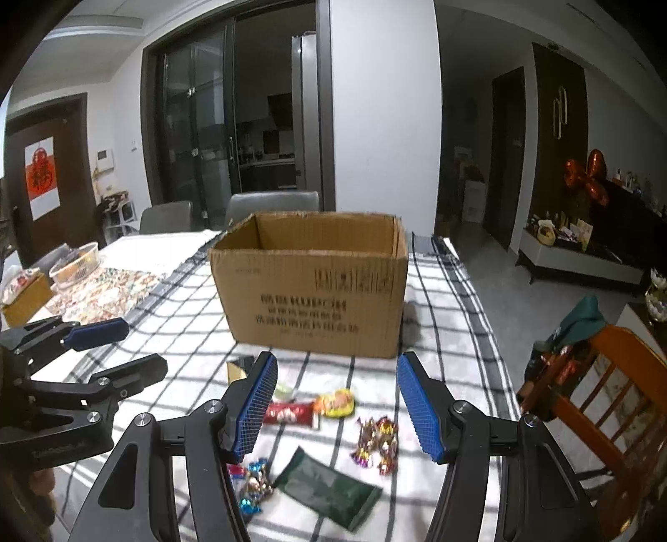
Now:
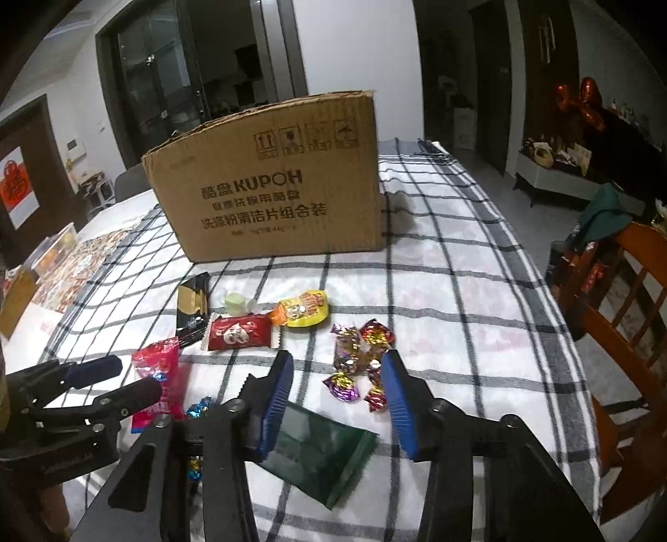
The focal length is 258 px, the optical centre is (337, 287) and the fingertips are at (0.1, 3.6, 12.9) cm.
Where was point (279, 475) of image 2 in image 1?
[315, 510]
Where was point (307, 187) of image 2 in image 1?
[348, 313]
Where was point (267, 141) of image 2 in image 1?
[324, 277]
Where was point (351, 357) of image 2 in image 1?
[369, 440]
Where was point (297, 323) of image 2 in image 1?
[332, 413]
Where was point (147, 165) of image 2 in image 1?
[213, 259]
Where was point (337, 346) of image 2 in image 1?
[361, 433]
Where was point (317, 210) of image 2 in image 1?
[352, 329]
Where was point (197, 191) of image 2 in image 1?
[256, 295]
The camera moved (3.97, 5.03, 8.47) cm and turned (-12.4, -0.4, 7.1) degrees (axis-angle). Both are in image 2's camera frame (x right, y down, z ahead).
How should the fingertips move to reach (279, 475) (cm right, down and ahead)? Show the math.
Match in image 1: (315, 510)
Lens distortion: too large to triangulate
Depth: about 11.7 cm
Right of the camera: about -3.4 cm
Down from the camera: about 10.9 cm
From the fingertips = (right, down, depth) - fingertips = (-3.4, 10.9, 11.7) - (0.1, 3.6, 12.9) = (-3.5, 7.3, -1.2) cm
Is that point where the fingertips would close? no
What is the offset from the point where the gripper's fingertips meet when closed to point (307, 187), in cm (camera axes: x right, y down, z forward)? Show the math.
Match in image 1: (348, 313)
Lens distortion: too large to triangulate
Depth: about 20.7 cm
Right of the camera: about -2.6 cm
Down from the camera: about -8.5 cm
From the fingertips = (right, down, depth) - fingertips = (-2.6, -8.5, 20.7) - (0.1, 3.6, 12.9) = (-2.7, -12.1, 7.8) cm
Is that point where the fingertips would close? no
